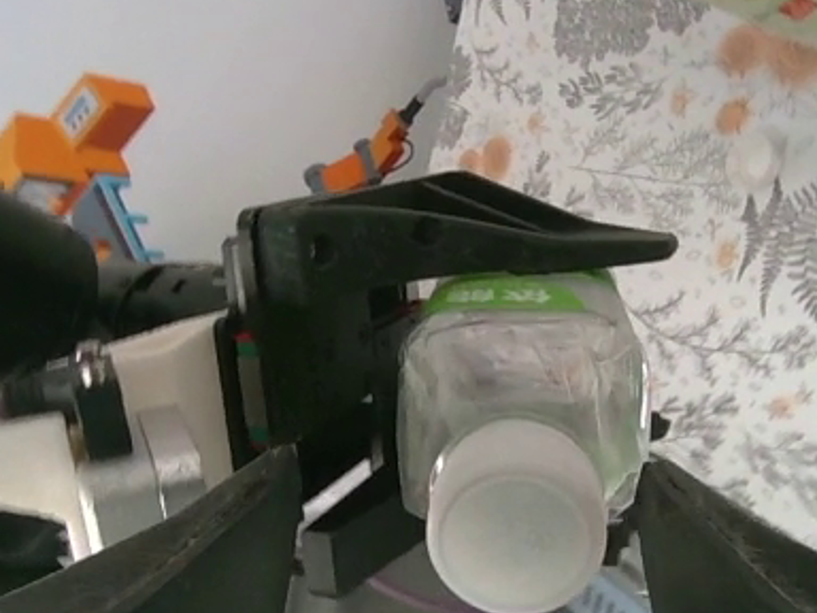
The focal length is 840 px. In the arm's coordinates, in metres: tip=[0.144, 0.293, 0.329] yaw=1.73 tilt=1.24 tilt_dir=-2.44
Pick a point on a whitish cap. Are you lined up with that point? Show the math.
Whitish cap: at (515, 535)
Where the gripper would land, going straight down: (466, 472)
Error right in the image: about 0.011 m
Error up in the image: about -0.010 m
Image right, in the arm's axes = (cos(yaw), sin(yaw)) = (cos(1.73), sin(1.73)) = (-0.159, 0.987)
Image up, in the arm's axes = (-sin(yaw), cos(yaw)) = (-0.987, -0.159)
Move = error right * image right + error up * image up = 0.011 * (-0.159, 0.987) + (-0.010) * (-0.987, -0.159) = (0.008, 0.012) m
Goal = tip + move = (0.144, 0.293) + (0.008, 0.012) = (0.152, 0.305) m
Length of the move = sqrt(0.008^2 + 0.012^2) = 0.014 m
Lined up (within 0.02 m)? 0.014 < 0.02, so yes
